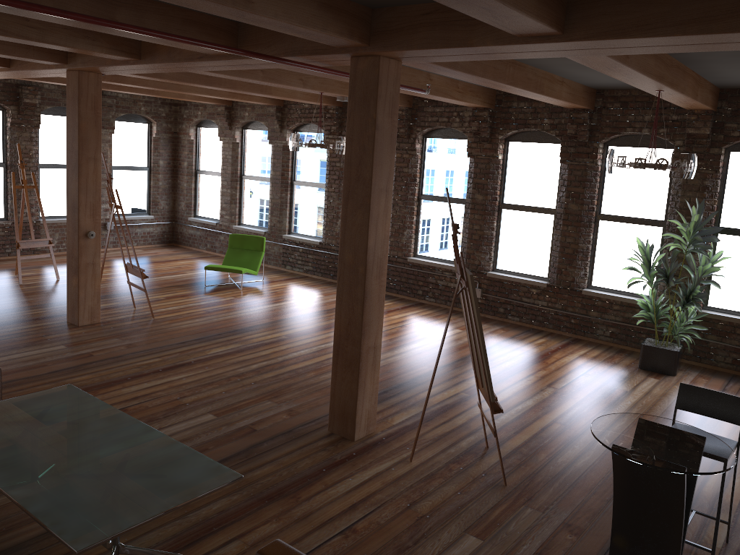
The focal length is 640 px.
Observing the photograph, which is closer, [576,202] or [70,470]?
[70,470]

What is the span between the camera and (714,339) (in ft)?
25.9

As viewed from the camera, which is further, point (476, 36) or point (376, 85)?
point (376, 85)

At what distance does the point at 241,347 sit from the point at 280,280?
13.1 ft

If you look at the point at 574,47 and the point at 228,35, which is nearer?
the point at 574,47

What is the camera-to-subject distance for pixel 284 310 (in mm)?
9372

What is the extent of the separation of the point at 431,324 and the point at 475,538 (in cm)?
519

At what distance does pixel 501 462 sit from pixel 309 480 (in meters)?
1.40

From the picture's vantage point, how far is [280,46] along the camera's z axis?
526 cm

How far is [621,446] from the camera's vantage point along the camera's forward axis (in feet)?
11.0

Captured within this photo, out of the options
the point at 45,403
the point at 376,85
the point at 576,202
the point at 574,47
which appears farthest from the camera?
the point at 576,202

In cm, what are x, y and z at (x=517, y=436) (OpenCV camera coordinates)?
(128, 164, 557)

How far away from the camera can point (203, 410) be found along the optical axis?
18.6 feet

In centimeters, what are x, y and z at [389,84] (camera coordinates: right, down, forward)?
(15, -126, 494)

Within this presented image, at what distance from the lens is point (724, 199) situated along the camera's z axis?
7.88 metres

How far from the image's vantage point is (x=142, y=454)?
3.66 meters

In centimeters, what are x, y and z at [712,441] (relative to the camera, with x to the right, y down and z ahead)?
(187, 106, 350)

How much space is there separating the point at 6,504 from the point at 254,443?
5.71 feet

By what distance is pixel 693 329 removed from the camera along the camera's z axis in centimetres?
802

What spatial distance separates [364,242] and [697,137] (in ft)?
16.2

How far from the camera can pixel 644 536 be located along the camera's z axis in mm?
3520

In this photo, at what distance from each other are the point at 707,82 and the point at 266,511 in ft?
20.8

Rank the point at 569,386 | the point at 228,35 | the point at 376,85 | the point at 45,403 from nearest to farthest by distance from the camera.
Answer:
the point at 45,403 → the point at 376,85 → the point at 228,35 → the point at 569,386
